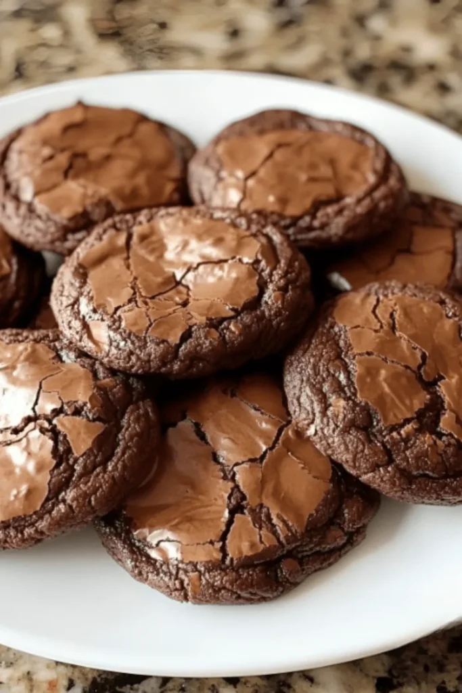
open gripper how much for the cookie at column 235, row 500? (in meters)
Around 0.066 m, I'd say.
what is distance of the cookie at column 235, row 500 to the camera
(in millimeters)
Estimated at 317 mm.
